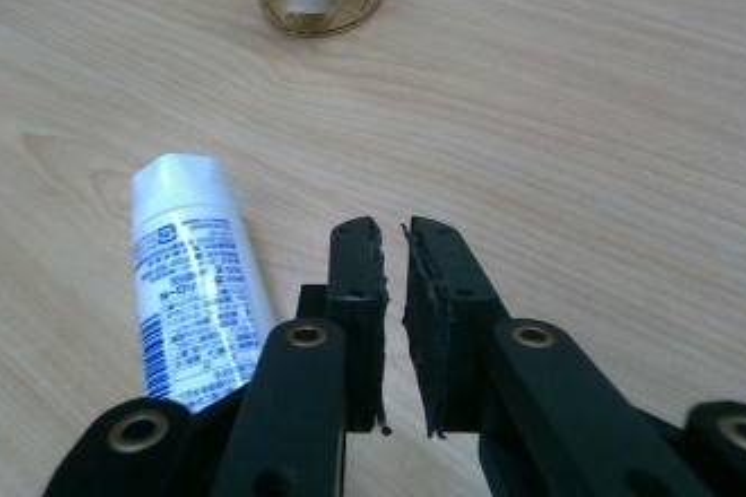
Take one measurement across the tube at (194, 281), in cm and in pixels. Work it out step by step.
Actual span: about 3.8 cm
Edge pixels: (136, 287), (258, 276)
Span in the image = sqrt((258 - 136)^2 + (287 - 276)^2) = 122 px
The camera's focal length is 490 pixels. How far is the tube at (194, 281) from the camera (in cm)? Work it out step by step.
Depth = focal length * actual span / span in the image = 490 * 3.8 / 122 = 15.3 cm
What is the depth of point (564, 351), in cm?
6.7
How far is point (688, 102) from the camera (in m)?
0.211
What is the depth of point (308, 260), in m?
0.190
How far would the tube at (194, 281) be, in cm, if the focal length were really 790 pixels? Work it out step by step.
Depth = focal length * actual span / span in the image = 790 * 3.8 / 122 = 24.6 cm
